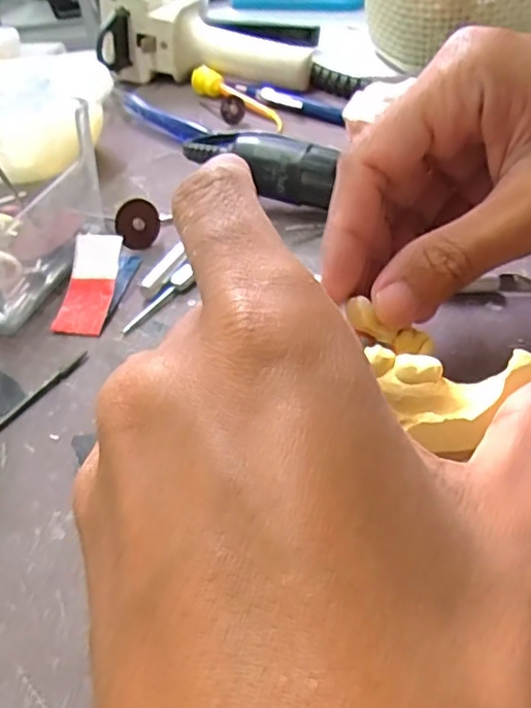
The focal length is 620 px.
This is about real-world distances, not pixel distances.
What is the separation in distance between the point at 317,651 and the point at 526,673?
31 mm

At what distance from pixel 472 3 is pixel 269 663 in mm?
430

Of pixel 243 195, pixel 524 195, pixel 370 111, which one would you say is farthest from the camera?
pixel 370 111

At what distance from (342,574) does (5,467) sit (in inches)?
6.25

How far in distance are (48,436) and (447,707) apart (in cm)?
17.1

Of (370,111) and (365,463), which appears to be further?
(370,111)

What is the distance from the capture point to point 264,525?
81 mm

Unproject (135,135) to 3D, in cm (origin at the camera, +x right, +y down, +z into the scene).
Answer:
(-8.0, -13.4, 38.8)

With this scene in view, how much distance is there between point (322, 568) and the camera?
7.6 cm

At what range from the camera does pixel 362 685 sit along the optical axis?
6.9cm

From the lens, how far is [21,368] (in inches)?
9.39

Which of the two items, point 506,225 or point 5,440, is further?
point 5,440

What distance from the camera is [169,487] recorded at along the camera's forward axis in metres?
0.089

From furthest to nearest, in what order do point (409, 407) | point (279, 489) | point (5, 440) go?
point (5, 440), point (409, 407), point (279, 489)

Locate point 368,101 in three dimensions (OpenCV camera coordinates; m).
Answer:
(0.055, -0.135, 0.334)

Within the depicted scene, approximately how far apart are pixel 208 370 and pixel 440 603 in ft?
0.153

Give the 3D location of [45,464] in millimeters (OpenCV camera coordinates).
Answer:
(-71, 36, 204)

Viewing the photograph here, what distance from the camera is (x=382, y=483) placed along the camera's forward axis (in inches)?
3.40

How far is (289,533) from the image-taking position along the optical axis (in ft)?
0.259

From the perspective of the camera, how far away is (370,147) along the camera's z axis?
0.186 meters

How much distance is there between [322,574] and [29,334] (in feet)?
0.682

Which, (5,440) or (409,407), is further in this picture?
(5,440)

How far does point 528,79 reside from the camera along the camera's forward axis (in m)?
0.171
